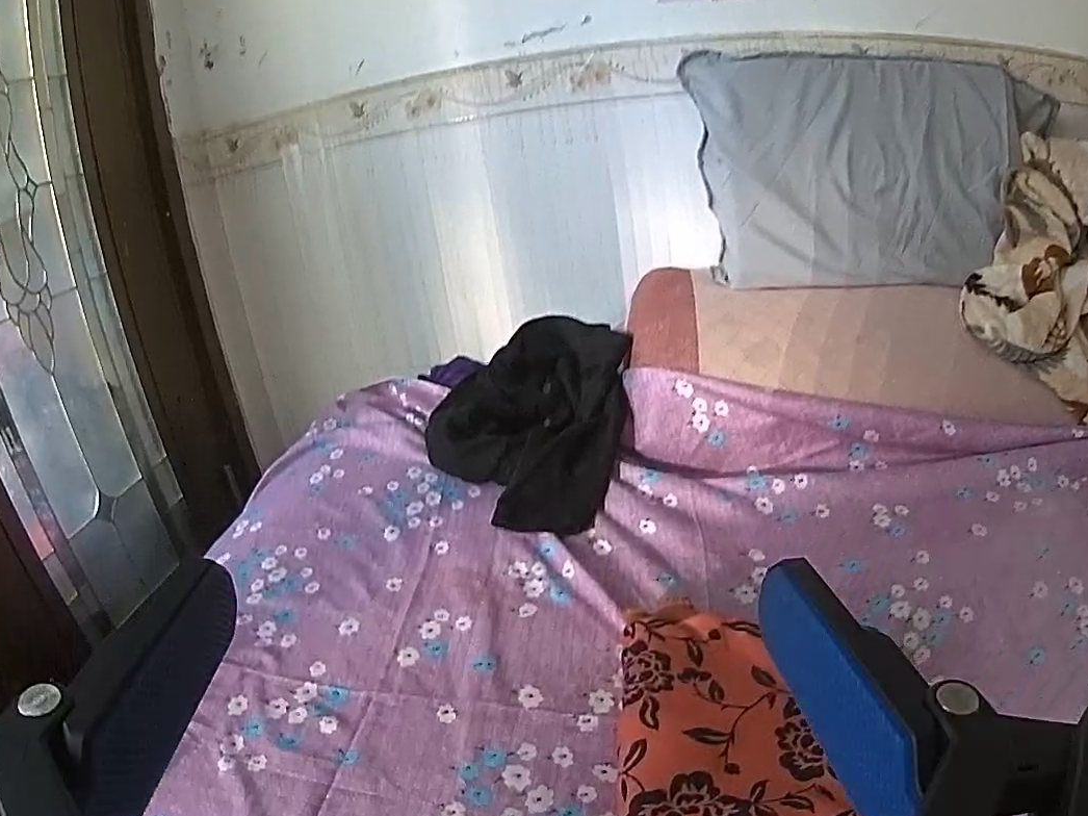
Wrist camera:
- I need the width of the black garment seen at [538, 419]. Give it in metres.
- I'd estimate 0.262 m.
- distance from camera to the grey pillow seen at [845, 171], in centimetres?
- That's 80.3 cm.
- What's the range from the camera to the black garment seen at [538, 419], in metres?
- About 0.864 m from the camera.
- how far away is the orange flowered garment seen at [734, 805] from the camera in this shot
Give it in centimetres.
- Roughly 32.5 cm.
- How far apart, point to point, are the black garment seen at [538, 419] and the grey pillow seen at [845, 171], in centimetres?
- Around 58.6 cm.
